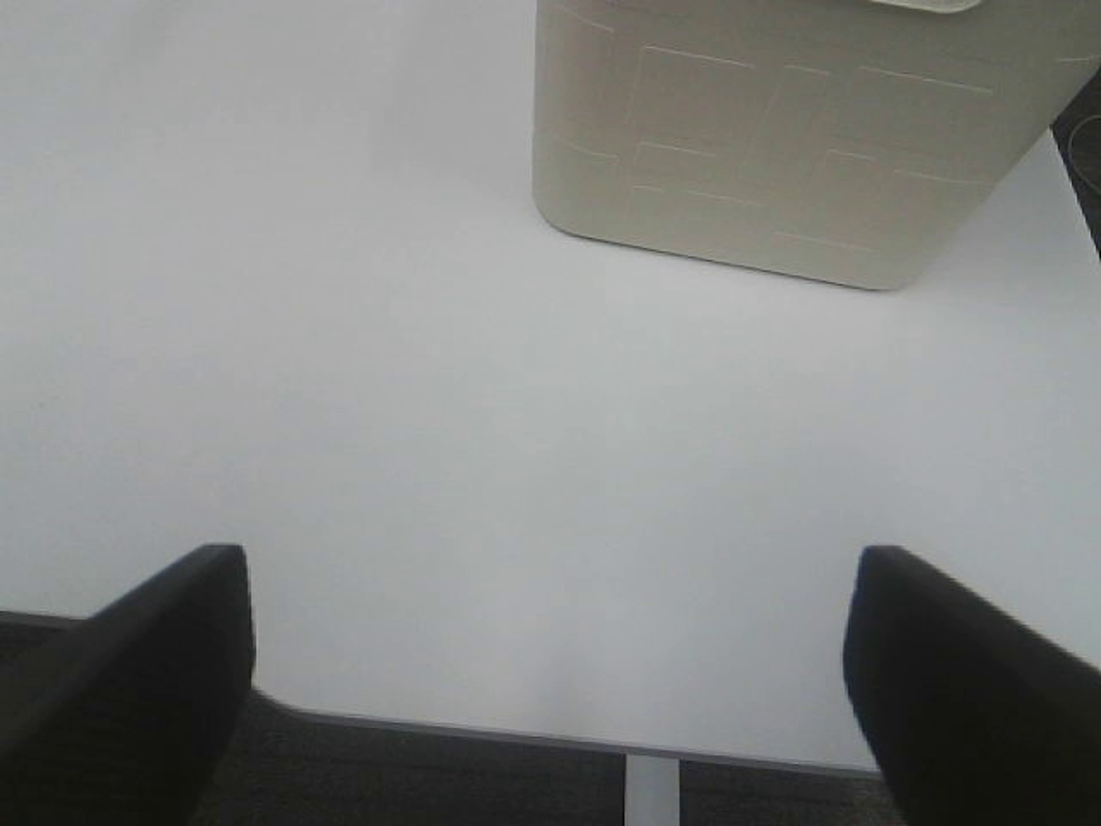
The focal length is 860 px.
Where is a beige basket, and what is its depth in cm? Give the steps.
Pixel: (812, 138)
Edge pixels: (534, 144), (1029, 144)
Size in the image = 1029 - 534 = 495 px
Actual size: about 20.7 cm
Depth = focal length * actual size / size in the image = 860 * 20.7 / 495 = 36.0 cm
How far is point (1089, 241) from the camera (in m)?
0.514
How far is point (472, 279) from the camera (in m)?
0.441
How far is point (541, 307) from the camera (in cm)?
43.5
